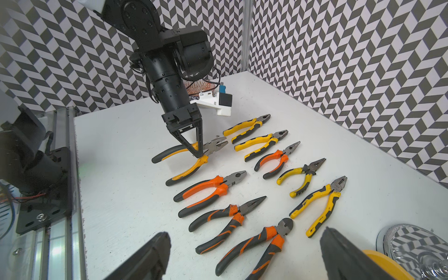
Distance, please: fingertips to the removed pliers @ (246, 208). Answer in a sentence. Answer: The fingertips are 232 mm from the removed pliers @ (246, 208).
How far apart are the jaw tips and the yellow-and-black pliers @ (255, 123)? Tell me briefly. Answer: 429 mm in a straight line.
